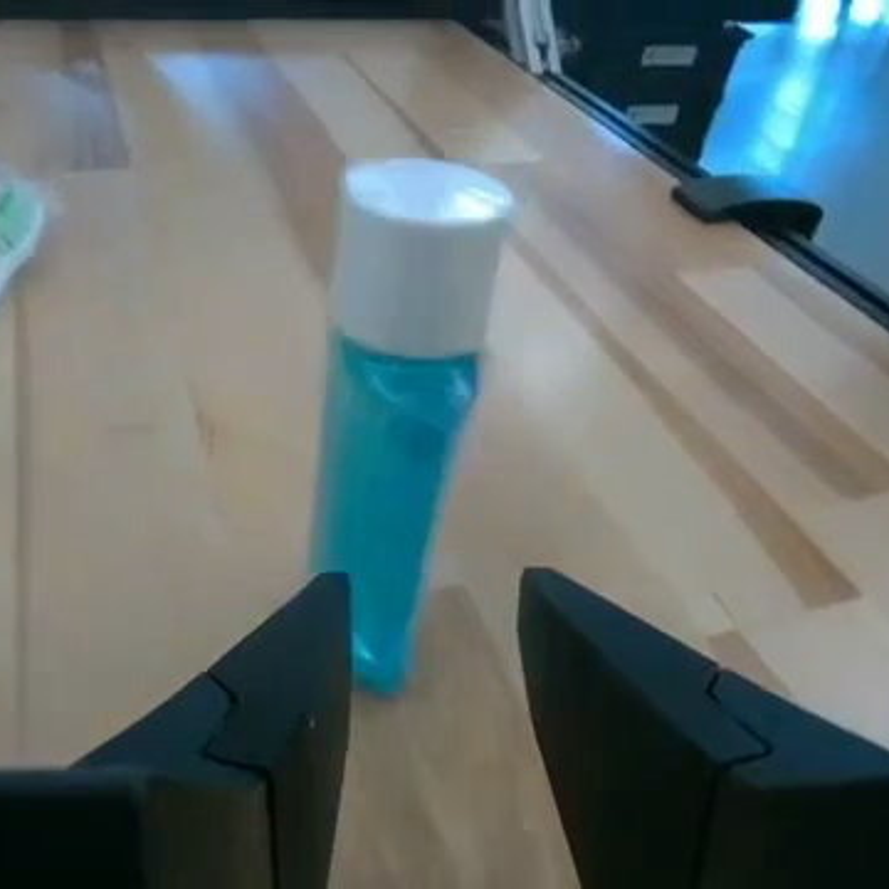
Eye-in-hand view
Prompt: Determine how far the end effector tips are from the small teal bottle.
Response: approximately 2.4 cm

